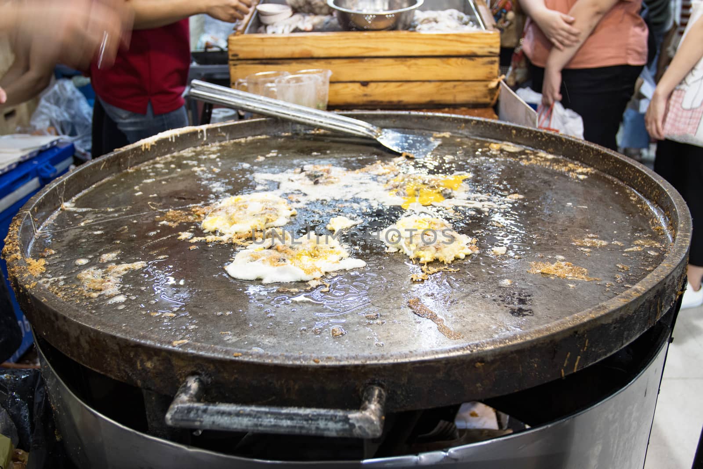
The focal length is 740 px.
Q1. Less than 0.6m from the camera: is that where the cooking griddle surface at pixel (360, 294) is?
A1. nope

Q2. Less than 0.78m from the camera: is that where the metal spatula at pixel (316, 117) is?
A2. nope

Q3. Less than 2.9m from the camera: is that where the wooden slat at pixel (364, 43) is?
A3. yep

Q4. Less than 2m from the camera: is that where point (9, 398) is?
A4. yep

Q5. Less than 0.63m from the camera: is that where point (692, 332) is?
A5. nope

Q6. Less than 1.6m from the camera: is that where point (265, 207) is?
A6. yep

